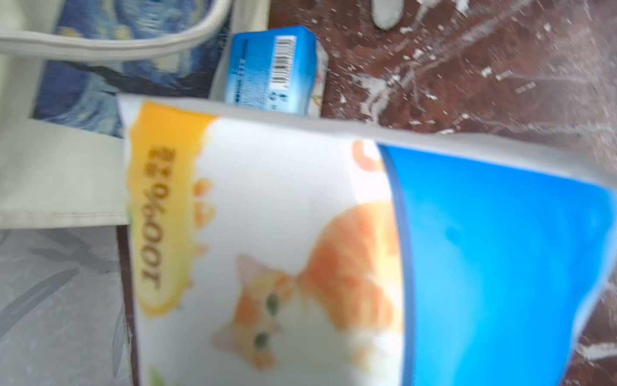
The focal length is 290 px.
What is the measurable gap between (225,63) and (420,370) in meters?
0.338

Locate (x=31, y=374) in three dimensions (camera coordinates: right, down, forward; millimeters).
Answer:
(-364, 225, 395)

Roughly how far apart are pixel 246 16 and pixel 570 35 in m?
0.324

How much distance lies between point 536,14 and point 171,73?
12.90 inches

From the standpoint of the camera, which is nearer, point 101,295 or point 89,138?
point 89,138

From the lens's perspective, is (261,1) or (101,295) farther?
(101,295)

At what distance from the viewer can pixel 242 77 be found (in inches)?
11.81

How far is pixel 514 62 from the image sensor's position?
10.13 inches

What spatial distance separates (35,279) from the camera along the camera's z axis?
0.423 metres

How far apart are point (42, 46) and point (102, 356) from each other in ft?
1.558

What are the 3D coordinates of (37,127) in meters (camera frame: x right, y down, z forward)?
(-0.171, -0.038, 0.196)

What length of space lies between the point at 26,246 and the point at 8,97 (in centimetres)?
35.5

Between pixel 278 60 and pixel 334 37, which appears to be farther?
pixel 334 37

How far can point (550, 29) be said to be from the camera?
0.809 feet

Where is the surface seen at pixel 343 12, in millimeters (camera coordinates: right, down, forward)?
(41, -190, 336)

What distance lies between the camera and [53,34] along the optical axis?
0.582ft

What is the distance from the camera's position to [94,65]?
0.213 metres

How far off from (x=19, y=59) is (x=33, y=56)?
28mm

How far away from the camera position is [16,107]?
0.181m

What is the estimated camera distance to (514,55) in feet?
0.845

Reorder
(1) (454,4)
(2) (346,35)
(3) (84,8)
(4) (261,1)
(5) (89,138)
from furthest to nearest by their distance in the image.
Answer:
(4) (261,1) → (2) (346,35) → (1) (454,4) → (5) (89,138) → (3) (84,8)

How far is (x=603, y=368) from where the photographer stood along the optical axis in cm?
21.4

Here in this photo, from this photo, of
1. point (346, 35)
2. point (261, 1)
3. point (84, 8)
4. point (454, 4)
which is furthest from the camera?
point (261, 1)
